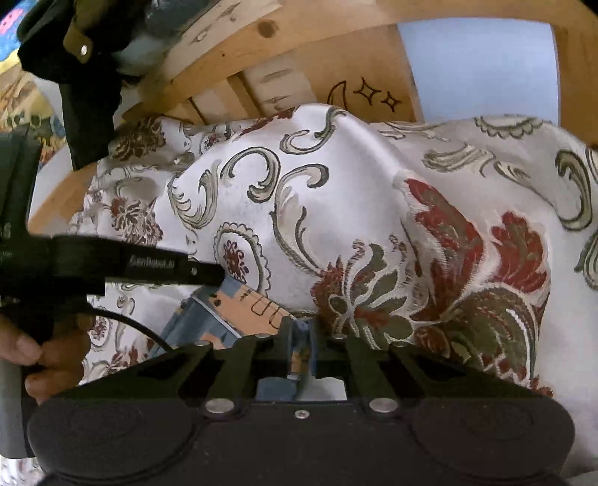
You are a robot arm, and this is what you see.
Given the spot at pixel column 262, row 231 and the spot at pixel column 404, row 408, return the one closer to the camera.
spot at pixel column 404, row 408

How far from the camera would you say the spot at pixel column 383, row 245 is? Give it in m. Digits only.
0.129

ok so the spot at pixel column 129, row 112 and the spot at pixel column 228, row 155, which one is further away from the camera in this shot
spot at pixel column 129, row 112

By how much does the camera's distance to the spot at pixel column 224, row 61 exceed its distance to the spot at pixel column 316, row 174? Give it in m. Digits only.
0.149

